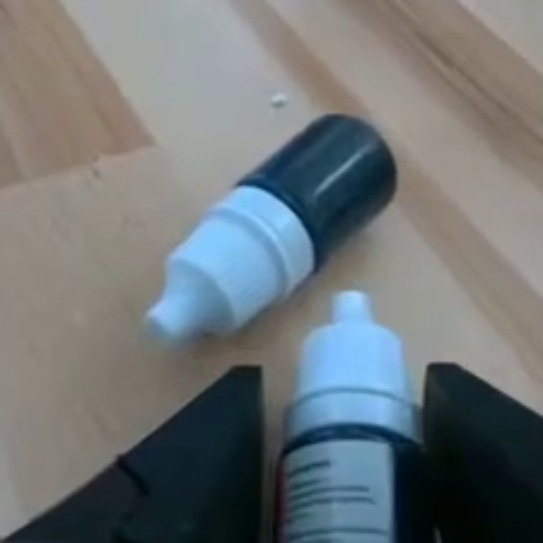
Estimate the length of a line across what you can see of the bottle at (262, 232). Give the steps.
Real span ≈ 1.6 cm
Edges: (230, 196), (305, 279)
Span in pixels = √((305 - 230)² + (279 - 196)²) = 112 px
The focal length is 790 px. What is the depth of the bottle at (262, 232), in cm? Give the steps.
Depth = focal length × real span / span in pixels = 790 × 1.6 / 112 = 11.3 cm
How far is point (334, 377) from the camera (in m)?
0.100
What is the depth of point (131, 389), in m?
0.113
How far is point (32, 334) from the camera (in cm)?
11.7
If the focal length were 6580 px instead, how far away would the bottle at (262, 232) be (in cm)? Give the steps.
Depth = focal length × real span / span in pixels = 6580 × 1.6 / 112 = 94.0 cm
